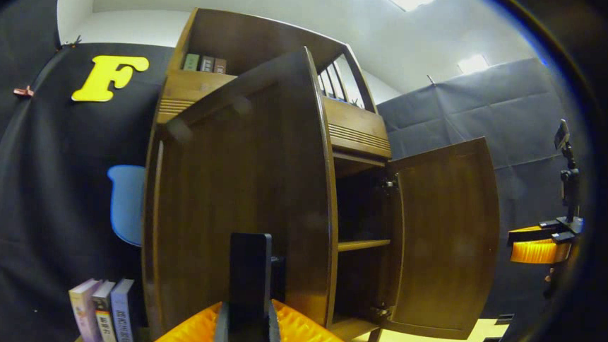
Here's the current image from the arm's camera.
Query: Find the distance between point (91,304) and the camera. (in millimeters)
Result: About 215mm
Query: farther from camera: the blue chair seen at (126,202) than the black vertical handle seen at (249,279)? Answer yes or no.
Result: Yes
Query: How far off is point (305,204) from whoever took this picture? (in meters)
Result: About 0.15m
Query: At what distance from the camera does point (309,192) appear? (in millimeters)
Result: About 151mm
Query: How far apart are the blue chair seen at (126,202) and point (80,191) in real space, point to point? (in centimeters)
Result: About 18cm
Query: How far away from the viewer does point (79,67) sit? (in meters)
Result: About 0.50m
